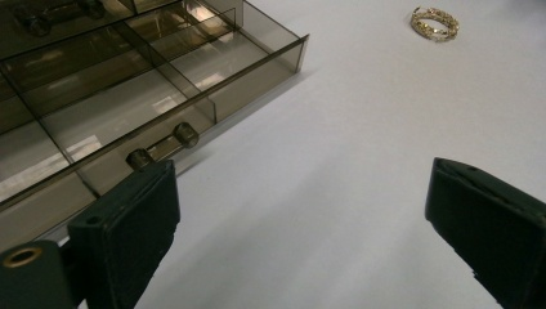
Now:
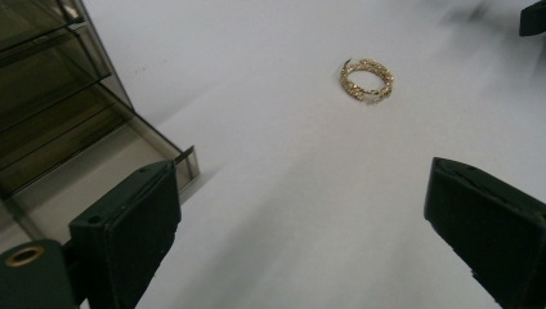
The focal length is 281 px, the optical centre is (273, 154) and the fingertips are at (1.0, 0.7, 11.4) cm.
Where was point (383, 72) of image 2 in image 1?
[448, 20]
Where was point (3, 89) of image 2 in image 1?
out of view
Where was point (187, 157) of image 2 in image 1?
[303, 43]
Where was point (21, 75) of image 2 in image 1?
out of view
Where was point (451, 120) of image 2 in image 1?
[512, 60]
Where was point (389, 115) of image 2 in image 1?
[455, 52]
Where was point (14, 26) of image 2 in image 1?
out of view
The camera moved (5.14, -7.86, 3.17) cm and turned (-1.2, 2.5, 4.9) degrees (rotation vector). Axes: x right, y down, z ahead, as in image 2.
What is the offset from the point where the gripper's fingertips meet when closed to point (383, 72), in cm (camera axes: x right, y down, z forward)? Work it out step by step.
In image 1: (448, 20)
Lens distortion: small
Corrected for the turn = (448, 20) rotated by (1.2, -2.5, -4.9) degrees = (421, 2)
Parallax in y = 2 − 72 = -70 px
Pixels from centre = 2 − 154 = -152 px
Depth = (focal length × move down − pixels from centre × move ahead) / parallax = (281 × (-7.86) − (-152) × 3.17) / (-70) = (-2208.66 − (-481.84)) / (-70) = -1726.82 / (-70) = 24.7 cm
Right of the camera ≈ 9.8 cm
Down from the camera ≈ -7.3 cm
Offset = (right, down, depth) − fingertips = (9.8, -7.3, 24.7) − (1.0, 0.7, 11.4) = (8.8, -8.0, 13.3) cm
Would the fingertips close on that exact spot? no
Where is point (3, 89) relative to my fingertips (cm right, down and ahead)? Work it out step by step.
In image 1: out of view, so can't triangulate
Depth ≈ 12.6 cm
Right of the camera = (x − centre x) × depth / focal length = (3 − 273) × 12.6 / 281 = -12.1 cm
Down from the camera = (y − centre y) × depth / focal length = (89 − 154) × 12.6 / 281 = -2.9 cm
Offset = (right, down, depth) − fingertips = (-12.1, -2.9, 12.6) − (1.0, 0.7, 11.4) = (-13.1, -3.6, 1.2) cm
Would the fingertips close on that exact spot? no
